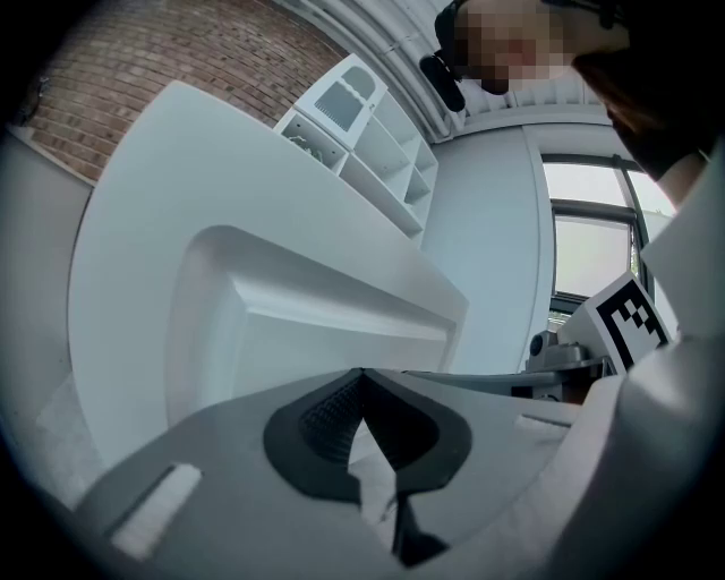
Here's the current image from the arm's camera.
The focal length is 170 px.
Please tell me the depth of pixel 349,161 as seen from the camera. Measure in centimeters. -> 67.8 centimeters
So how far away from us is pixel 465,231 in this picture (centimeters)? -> 123.1 centimeters
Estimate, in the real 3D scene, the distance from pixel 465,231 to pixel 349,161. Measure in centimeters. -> 105.7 centimeters
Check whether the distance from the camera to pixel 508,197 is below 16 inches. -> no
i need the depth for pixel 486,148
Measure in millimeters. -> 1208 millimeters
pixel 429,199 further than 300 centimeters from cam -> no
